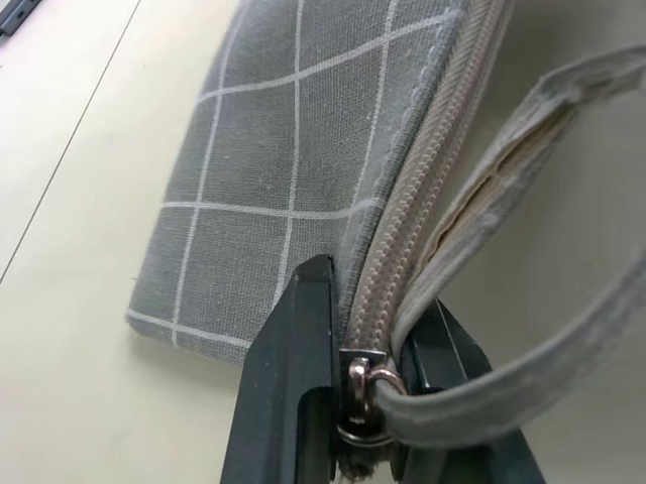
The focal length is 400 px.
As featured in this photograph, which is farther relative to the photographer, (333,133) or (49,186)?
(49,186)

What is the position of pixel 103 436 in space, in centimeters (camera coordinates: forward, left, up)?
(13.8, 7.6, -6.8)

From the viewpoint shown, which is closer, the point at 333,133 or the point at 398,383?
the point at 398,383

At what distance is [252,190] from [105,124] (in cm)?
16.0

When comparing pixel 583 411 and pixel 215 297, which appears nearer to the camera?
pixel 583 411

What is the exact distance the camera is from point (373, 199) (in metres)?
0.077

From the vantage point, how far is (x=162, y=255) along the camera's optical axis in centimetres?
13.9

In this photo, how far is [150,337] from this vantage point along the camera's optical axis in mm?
137

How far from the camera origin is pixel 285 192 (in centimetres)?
12.0

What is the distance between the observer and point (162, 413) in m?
0.129

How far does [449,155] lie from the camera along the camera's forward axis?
0.073 m

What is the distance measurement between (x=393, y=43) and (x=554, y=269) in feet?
0.217

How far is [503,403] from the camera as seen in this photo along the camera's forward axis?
63 mm

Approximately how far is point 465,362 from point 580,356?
2.6cm

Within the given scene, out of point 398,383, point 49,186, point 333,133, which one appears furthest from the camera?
point 49,186

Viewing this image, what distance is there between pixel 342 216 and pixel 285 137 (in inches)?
1.51

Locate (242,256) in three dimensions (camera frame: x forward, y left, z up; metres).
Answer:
(0.121, 0.024, -0.004)

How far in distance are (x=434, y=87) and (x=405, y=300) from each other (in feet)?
0.140

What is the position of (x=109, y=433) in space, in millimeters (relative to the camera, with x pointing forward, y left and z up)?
(137, 74, -66)

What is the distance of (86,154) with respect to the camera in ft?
0.748

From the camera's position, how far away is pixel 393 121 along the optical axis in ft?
0.278

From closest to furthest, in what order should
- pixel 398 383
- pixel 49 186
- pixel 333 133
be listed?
pixel 398 383 < pixel 333 133 < pixel 49 186

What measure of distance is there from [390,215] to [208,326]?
0.074m
